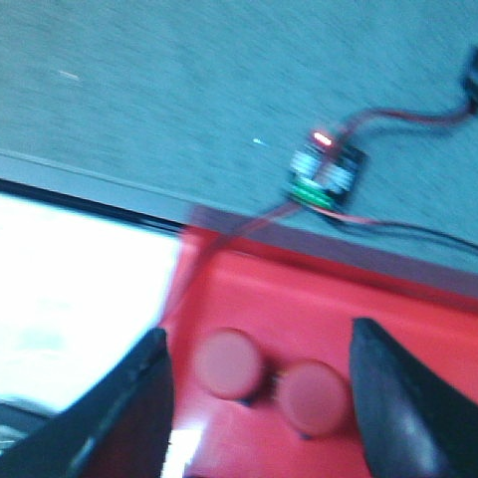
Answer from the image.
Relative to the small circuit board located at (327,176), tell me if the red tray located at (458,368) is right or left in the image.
right
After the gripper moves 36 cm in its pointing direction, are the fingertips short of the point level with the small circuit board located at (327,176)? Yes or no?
no
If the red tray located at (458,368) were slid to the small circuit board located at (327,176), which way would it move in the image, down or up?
up
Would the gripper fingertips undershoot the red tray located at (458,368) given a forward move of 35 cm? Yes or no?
no
